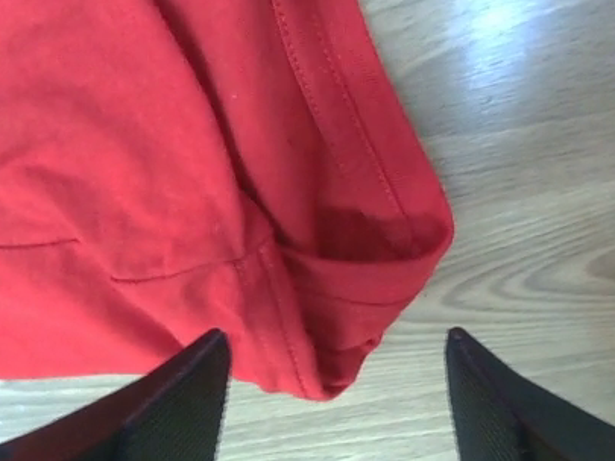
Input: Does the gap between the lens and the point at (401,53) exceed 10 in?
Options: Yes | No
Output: No
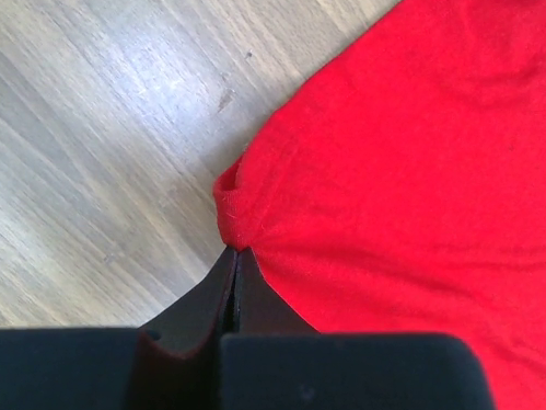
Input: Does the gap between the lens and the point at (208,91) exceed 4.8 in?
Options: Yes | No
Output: Yes
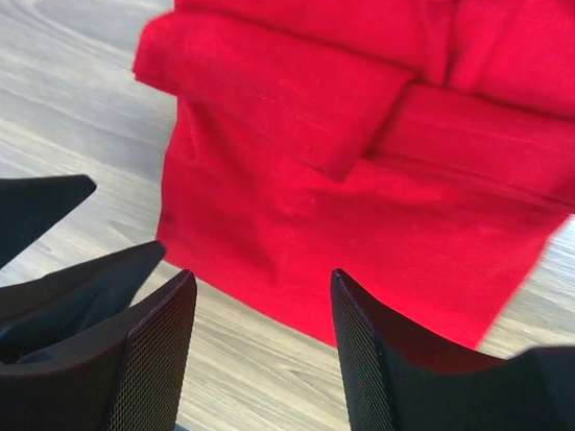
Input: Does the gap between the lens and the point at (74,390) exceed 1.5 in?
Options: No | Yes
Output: Yes
